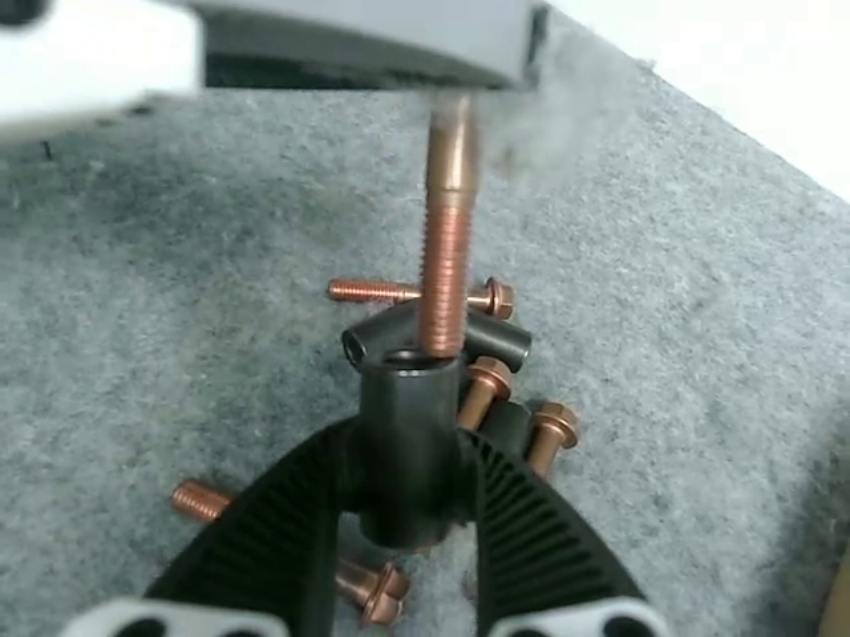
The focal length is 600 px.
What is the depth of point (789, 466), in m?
0.239
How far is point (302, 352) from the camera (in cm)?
21.3
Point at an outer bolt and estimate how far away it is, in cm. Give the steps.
Pixel: (488, 372)
Edge pixels: (480, 423), (493, 358)
Apparent size = √((493 - 480)² + (423 - 358)²) = 66 px
Real size ≈ 2.5 cm
Distance = focal length · real size / apparent size = 600 · 2.5 / 66 = 22.7 cm
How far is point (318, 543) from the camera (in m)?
0.089
